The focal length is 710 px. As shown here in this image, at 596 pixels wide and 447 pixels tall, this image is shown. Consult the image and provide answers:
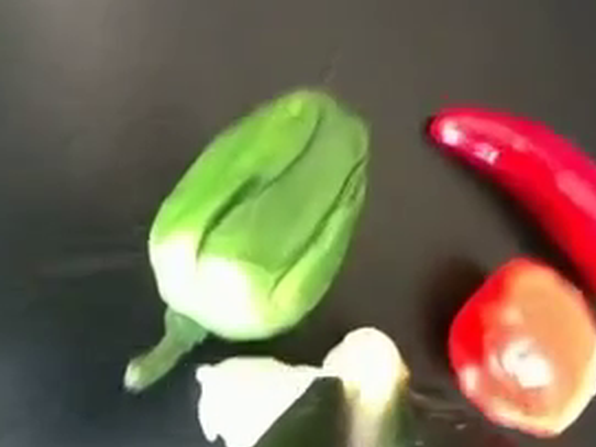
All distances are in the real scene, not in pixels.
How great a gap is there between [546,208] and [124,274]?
0.07 m

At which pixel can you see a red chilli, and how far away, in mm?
(572, 208), 117 mm

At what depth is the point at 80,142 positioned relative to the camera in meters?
0.11

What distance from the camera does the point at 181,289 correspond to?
9.2cm

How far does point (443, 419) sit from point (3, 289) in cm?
6.8

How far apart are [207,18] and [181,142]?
0.02 meters

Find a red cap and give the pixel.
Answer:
[528, 346]

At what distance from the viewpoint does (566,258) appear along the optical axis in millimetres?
127

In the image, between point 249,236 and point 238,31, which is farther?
point 238,31

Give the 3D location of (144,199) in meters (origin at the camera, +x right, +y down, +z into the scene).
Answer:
(-0.024, -0.004, 0.112)

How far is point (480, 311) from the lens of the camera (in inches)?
4.28

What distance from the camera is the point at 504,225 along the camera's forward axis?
0.13 metres

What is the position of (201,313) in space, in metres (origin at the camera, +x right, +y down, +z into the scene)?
(-0.012, 0.012, 0.091)

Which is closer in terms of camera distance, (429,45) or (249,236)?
(249,236)

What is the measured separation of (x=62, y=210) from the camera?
0.360ft

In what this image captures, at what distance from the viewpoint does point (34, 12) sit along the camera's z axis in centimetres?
10.8

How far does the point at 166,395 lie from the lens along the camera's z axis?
0.374 feet

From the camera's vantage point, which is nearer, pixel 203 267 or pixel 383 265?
pixel 203 267

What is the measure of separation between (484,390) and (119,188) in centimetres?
6.4
